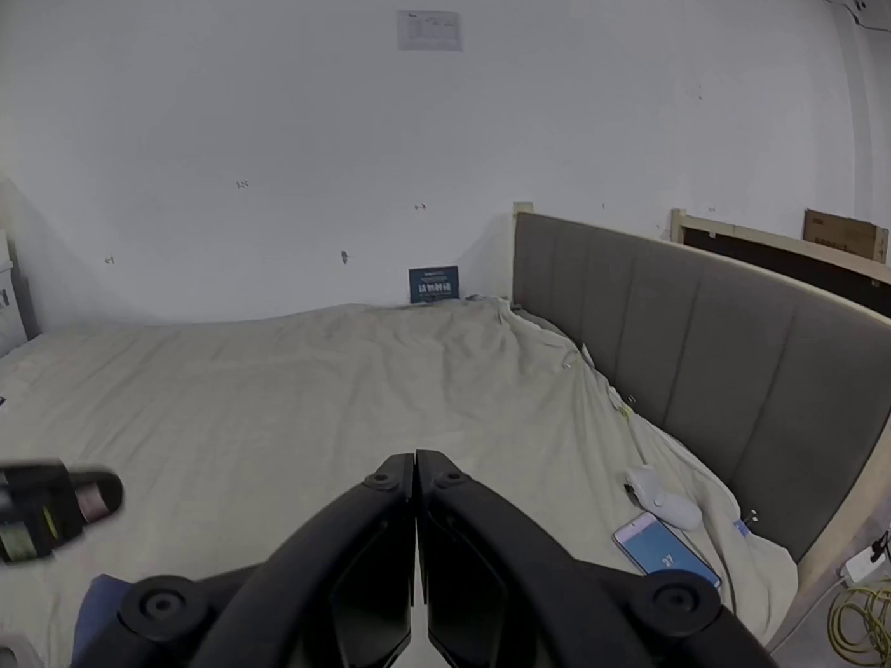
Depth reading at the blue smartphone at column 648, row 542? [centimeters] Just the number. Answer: 32.2
